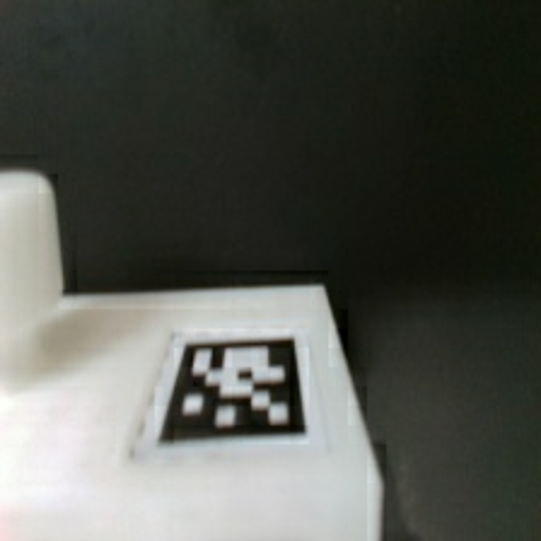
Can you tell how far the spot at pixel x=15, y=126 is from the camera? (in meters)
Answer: Approx. 0.087 meters
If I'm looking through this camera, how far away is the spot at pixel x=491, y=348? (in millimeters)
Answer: Approx. 93 millimeters
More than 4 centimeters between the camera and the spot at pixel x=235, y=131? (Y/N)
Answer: Y
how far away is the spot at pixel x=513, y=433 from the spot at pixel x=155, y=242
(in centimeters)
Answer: Approx. 9.2 centimeters
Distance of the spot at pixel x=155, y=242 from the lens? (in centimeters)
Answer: Approx. 9.0 centimeters
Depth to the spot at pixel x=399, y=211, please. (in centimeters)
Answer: Approx. 8.8 centimeters
